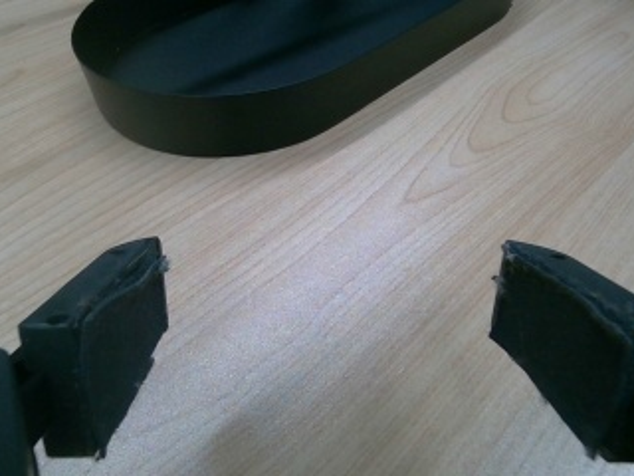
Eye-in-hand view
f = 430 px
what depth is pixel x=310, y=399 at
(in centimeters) Pixel x=310, y=399 sits about 12.3 cm away.
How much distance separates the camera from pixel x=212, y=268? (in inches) 5.9 in, roughly.
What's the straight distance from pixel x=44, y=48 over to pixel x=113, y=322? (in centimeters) It comes to 25.8 cm.
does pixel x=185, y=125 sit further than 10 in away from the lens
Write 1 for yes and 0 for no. 0
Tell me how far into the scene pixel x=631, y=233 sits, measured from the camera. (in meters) The camera is 0.164 m from pixel x=631, y=233.
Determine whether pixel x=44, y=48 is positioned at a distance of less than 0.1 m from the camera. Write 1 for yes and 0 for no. 0
